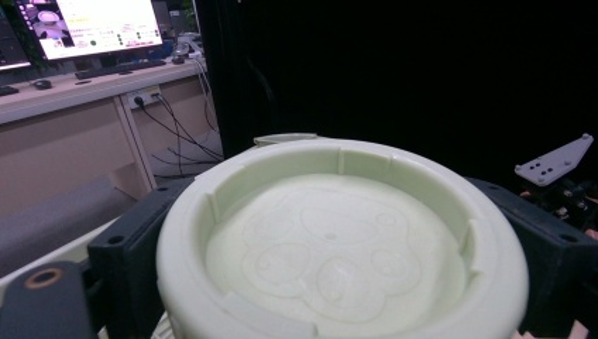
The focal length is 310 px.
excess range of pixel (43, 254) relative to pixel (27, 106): 0.9ft.
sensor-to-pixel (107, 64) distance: 5.3ft.
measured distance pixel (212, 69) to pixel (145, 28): 1.8ft.
